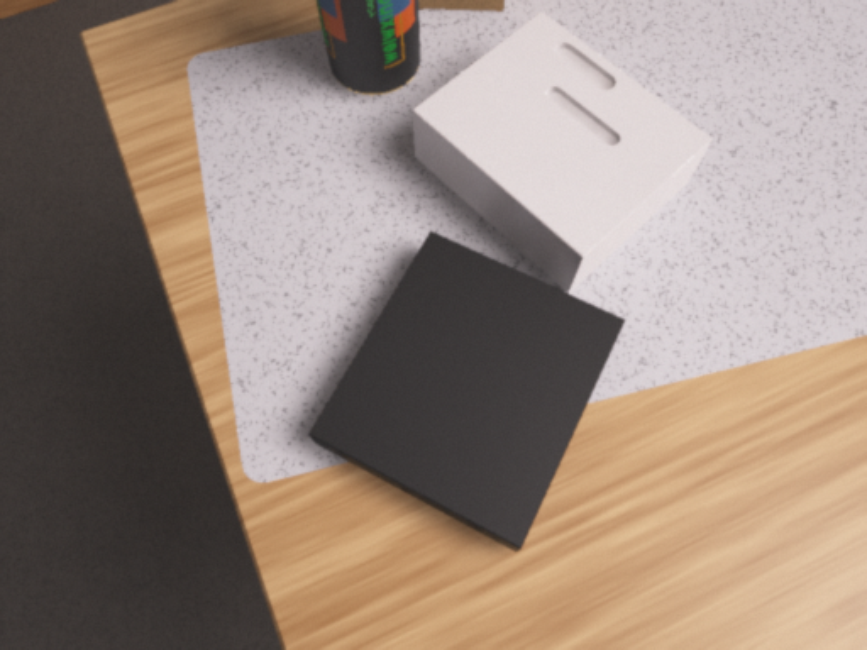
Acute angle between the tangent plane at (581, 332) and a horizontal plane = 0°
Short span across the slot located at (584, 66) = 0.011 meters
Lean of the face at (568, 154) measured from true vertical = 90°
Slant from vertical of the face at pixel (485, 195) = 0°
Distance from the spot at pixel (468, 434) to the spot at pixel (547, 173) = 0.128 meters
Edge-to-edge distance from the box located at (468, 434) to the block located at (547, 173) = 0.010 meters
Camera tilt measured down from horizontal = 68°
